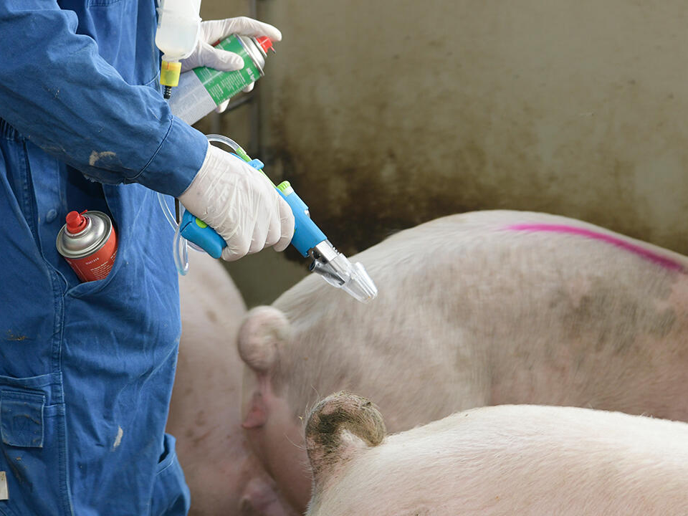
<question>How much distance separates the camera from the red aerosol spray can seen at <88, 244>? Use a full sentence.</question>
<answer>Measured from the camera, the red aerosol spray can seen at <88, 244> is 116.2cm away.</answer>
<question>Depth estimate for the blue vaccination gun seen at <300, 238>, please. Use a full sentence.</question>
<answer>The z-distance from the camera to the blue vaccination gun seen at <300, 238> is 125.6cm.</answer>
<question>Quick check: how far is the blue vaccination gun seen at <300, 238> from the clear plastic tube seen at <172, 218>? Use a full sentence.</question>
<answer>Taking depth into account, the blue vaccination gun seen at <300, 238> and the clear plastic tube seen at <172, 218> are 15.5cm apart.</answer>
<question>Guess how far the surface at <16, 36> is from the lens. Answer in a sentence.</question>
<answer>The distance from the camera to the surface at <16, 36> comes out to 107.1cm.</answer>
